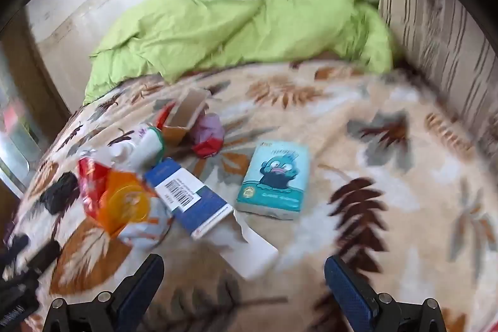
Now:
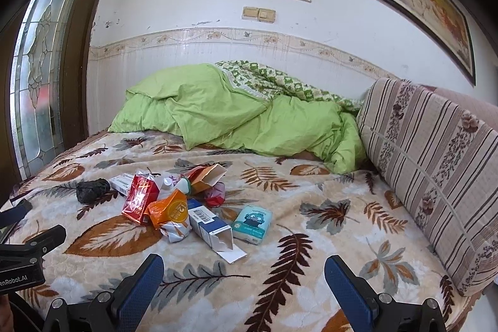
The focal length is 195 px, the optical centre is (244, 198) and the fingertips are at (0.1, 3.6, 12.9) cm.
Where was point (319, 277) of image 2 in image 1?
[404, 274]
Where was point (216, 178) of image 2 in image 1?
[193, 115]
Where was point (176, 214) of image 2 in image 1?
[130, 210]
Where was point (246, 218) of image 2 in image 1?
[263, 172]
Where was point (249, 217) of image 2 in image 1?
[269, 168]
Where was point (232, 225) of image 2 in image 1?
[240, 193]
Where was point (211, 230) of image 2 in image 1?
[194, 226]
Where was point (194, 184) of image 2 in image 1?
[165, 133]
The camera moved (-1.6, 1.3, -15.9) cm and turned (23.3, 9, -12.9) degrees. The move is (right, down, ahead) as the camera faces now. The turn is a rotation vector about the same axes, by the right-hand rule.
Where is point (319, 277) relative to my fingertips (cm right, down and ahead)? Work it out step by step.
In image 1: (404, 274)
Lens distortion: too large to triangulate
Estimated depth: about 24.9 cm
Right of the camera: about 10.8 cm
Down from the camera: about 11.4 cm
From the fingertips = (right, down, depth) - fingertips = (10.8, 11.4, 24.9) - (0.1, 3.6, 12.9) = (10.7, 7.8, 12.0) cm
Would the fingertips close on that exact spot? no
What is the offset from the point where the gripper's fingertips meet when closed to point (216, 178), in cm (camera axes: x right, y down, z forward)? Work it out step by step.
In image 1: (193, 115)
Lens distortion: small
Without the rotation = (193, 115) rotated by (-23.3, -9, 12.9) degrees = (176, 185)
Parallax in x = 176 - 216 = -40 px
Pixels from centre = 176 - 244 = -68 px
Depth = (focal length * move right - pixels from centre * move ahead) / parallax = (195 * (-1.6) - (-68) * (-15.9)) / (-40) = (-312 - 1081.2) / (-40) = -1393.2 / (-40) = 34.8 cm
Right of the camera = (x - centre x) * depth / focal length = (216 - 244) * 34.8 / 195 = -5.0 cm
Down from the camera = (y - centre y) * depth / focal length = (178 - 198) * 34.8 / 195 = -3.6 cm
From the fingertips = (right, down, depth) - fingertips = (-5.0, -3.6, 34.8) - (0.1, 3.6, 12.9) = (-5.1, -7.2, 21.9) cm
Would the fingertips close on that exact spot? no
